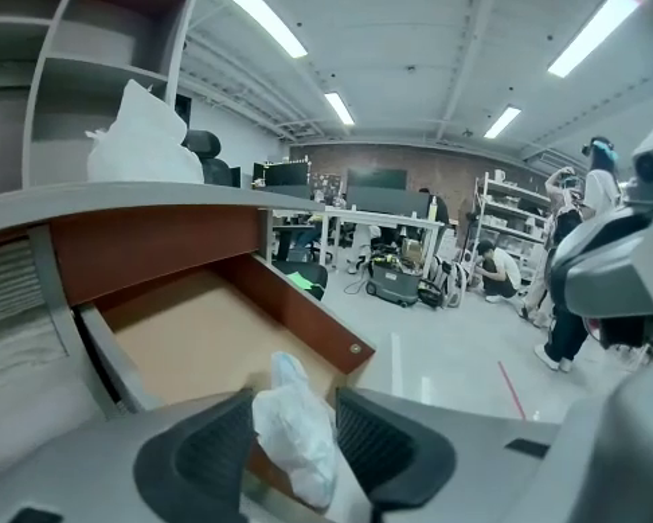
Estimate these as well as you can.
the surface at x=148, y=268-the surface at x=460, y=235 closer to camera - The surface at x=148, y=268.
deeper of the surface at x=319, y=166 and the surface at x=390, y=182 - The surface at x=319, y=166.
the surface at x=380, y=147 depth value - 4.51 m.
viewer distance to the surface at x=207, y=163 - 0.85 m.
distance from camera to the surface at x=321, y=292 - 0.76 m.
